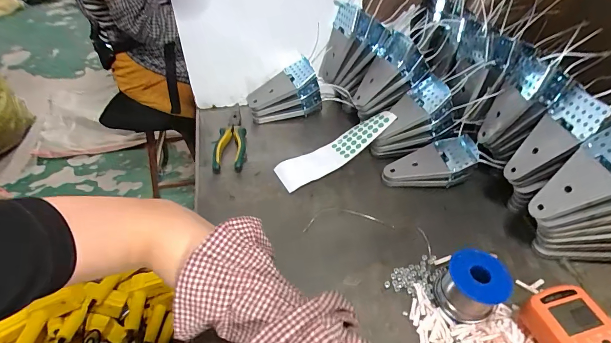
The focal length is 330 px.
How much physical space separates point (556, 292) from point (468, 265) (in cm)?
8.8

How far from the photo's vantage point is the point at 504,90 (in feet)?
1.625

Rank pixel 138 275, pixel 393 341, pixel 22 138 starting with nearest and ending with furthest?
pixel 393 341
pixel 138 275
pixel 22 138

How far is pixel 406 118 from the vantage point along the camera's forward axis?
1.804ft

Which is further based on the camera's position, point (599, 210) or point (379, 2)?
point (379, 2)

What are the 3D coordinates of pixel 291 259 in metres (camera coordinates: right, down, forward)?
(-0.019, 0.119, 0.450)

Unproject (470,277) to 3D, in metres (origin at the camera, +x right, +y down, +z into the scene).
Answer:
(0.184, 0.118, 0.370)

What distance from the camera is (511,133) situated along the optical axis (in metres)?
0.491

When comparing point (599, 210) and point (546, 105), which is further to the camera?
point (546, 105)

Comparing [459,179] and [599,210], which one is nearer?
[599,210]

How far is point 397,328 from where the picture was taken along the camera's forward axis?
38.5 centimetres

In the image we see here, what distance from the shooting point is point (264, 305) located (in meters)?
0.263

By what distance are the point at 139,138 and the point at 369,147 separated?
1.574 meters

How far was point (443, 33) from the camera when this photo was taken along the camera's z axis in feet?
1.903

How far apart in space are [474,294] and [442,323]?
0.054 metres

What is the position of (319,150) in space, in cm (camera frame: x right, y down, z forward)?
(2.4, -3.7, 57.8)

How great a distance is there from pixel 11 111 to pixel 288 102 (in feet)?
5.387

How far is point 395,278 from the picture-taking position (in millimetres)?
424

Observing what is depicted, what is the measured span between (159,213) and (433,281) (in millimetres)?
336

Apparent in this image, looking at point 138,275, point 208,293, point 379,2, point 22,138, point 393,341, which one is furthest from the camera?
point 22,138

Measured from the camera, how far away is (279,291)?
0.895ft

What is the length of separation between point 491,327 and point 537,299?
58mm

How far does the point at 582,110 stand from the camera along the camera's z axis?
408 millimetres
